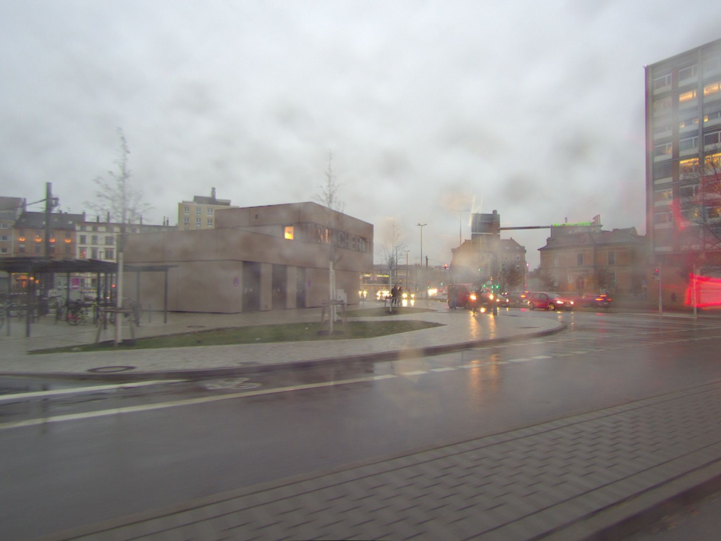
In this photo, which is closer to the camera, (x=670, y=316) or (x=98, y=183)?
(x=98, y=183)

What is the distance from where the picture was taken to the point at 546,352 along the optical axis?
9861mm

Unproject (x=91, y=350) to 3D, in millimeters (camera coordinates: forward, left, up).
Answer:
(10087, 6283, -1797)

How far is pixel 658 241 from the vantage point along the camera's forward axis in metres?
75.1

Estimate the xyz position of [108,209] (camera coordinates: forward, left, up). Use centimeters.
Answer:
(1166, 677, 157)

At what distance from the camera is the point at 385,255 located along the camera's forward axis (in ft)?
91.6

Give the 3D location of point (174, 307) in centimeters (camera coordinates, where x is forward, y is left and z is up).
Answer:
(2574, 1101, -212)

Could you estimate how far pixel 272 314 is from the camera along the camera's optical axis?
22.1 m

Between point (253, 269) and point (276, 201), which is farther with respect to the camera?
point (276, 201)

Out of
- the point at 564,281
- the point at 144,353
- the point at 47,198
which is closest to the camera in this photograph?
the point at 144,353

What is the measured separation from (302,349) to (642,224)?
83.2m

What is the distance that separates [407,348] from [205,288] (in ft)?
57.1

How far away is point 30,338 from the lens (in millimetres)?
13018

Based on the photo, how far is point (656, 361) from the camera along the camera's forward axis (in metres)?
8.58

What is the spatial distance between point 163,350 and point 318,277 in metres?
24.0

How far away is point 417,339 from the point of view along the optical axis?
453 inches

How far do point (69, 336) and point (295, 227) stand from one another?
2039cm

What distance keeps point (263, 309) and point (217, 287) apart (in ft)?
9.05

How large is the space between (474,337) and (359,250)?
98.1 ft

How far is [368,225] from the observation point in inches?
1726

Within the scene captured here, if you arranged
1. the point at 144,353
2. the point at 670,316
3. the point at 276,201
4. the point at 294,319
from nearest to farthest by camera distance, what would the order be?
the point at 144,353 → the point at 294,319 → the point at 670,316 → the point at 276,201

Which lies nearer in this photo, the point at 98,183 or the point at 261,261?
the point at 98,183

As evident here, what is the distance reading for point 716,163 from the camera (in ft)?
226
